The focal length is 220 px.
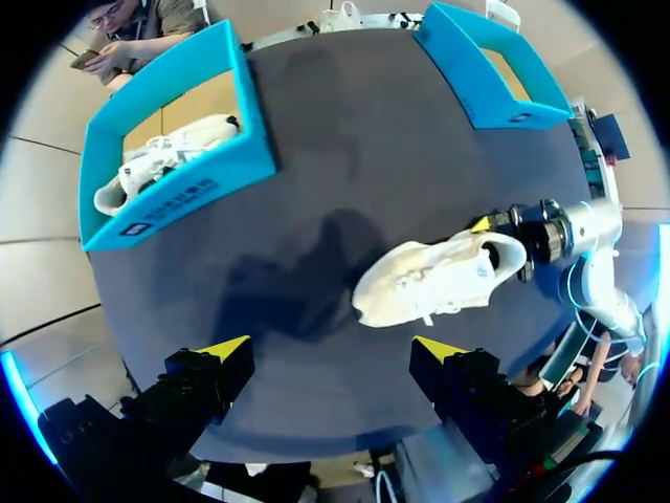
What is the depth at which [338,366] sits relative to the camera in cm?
36.4

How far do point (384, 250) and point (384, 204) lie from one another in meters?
0.07

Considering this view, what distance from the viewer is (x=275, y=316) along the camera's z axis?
0.35 meters

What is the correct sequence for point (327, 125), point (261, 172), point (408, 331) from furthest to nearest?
point (408, 331), point (327, 125), point (261, 172)

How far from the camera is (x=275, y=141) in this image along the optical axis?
328 mm

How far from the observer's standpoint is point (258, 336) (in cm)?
35.4

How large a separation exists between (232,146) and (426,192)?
1.001ft

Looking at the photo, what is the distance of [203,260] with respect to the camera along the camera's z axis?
33.9cm

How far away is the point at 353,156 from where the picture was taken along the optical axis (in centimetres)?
33.6

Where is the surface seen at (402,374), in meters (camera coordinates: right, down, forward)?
(0.134, 0.229, 0.371)

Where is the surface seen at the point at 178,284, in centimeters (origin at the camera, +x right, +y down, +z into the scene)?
(-29.1, 5.3, 34.0)

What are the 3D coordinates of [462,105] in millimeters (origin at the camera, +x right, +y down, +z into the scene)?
(274, -321, 330)

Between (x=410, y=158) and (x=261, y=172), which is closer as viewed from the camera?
(x=261, y=172)

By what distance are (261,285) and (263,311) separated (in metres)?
0.04

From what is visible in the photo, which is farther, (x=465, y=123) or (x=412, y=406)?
(x=412, y=406)

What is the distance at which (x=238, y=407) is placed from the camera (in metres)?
0.37

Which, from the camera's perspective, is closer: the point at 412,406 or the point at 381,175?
the point at 381,175

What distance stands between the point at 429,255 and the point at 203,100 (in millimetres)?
509

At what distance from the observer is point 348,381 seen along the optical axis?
1.206ft

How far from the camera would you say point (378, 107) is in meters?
0.33

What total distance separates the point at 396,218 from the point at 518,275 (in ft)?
0.84

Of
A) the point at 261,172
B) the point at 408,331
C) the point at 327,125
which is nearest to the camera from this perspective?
the point at 261,172

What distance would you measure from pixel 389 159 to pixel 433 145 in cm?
9.8
